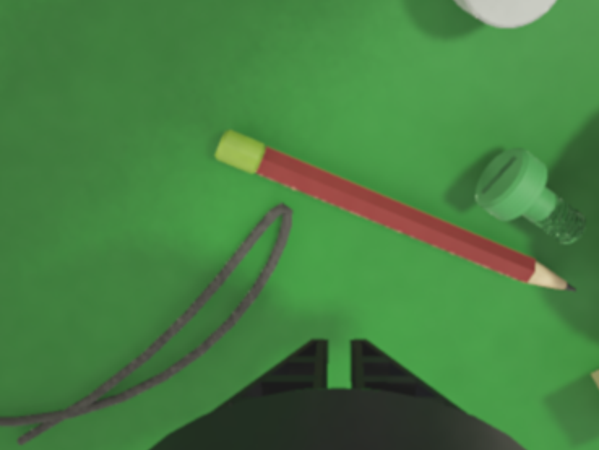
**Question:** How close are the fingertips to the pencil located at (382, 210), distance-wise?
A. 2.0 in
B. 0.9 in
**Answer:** A.

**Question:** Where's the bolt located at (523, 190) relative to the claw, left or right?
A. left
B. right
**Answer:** B.

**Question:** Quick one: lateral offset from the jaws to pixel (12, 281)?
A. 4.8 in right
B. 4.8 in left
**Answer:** B.

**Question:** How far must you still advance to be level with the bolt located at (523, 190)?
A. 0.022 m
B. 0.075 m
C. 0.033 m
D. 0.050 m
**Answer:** C.

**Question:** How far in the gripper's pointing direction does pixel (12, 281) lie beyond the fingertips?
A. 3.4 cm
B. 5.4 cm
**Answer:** B.

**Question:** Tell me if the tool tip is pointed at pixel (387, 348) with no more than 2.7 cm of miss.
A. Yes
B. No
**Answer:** B.

